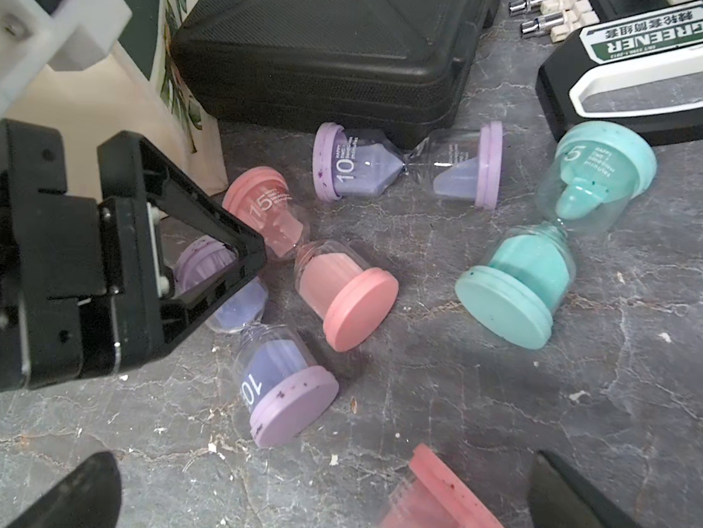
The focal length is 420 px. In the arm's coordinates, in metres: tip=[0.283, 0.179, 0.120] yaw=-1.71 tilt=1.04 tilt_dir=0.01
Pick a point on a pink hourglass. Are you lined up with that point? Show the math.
Pink hourglass: pixel (435, 525)
Spot straight below the gripper: (387, 506)
Error right in the picture ≈ 0.021 m
Error up in the picture ≈ -0.006 m
Picture right, in the arm's axes = (cos(yaw), sin(yaw)) = (cos(-1.71), sin(-1.71)) = (-0.139, -0.990)
Picture up, in the arm's axes = (-sin(yaw), cos(yaw)) = (0.990, -0.139)
Move = error right * picture right + error up * picture up = 0.021 * (-0.139, -0.990) + (-0.006) * (0.990, -0.139) = (-0.009, -0.020) m
Goal = tip + move = (0.283, 0.179) + (-0.009, -0.020) = (0.274, 0.159) m
Length of the move = sqrt((-0.009)^2 + (-0.020)^2) = 0.022 m
Lined up (within 0.02 m)? 0.022 >= 0.02, so no
